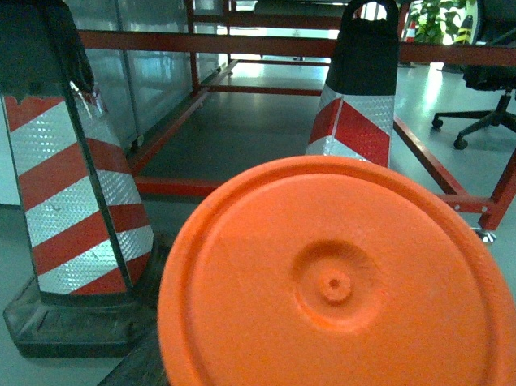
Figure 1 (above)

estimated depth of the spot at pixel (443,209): 0.068 metres.
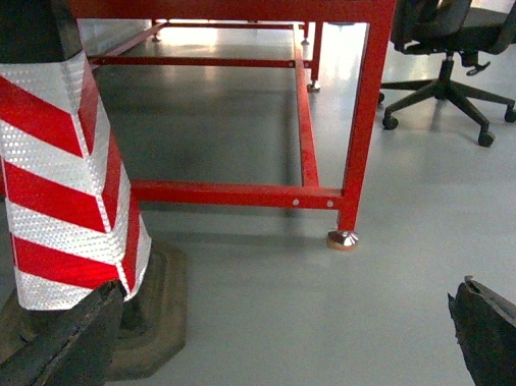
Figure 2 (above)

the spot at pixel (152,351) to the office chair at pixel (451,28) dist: 1.519 metres.
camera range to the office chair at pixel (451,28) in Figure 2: 1.540 metres.
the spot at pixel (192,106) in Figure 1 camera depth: 1.884 metres.
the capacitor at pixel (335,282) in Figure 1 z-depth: 0.070 metres.
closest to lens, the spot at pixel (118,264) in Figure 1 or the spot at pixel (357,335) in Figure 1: The spot at pixel (357,335) in Figure 1.
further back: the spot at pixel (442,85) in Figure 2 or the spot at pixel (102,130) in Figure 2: The spot at pixel (442,85) in Figure 2.
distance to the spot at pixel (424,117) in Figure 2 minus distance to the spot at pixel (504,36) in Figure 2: 0.419 metres.
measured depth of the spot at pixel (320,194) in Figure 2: 1.004 metres.
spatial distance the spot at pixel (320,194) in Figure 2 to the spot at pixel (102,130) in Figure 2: 0.533 metres.
